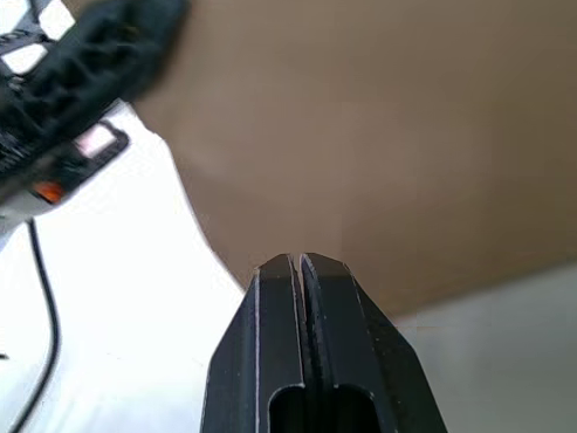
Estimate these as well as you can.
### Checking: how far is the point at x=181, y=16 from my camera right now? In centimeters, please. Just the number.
13.4

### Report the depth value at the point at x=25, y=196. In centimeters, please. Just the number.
17.9

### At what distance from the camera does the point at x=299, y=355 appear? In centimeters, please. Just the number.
6.4

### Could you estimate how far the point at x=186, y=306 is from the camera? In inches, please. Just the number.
9.8

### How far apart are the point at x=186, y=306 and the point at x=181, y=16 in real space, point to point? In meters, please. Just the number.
0.159

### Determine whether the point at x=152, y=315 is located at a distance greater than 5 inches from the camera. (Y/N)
Y

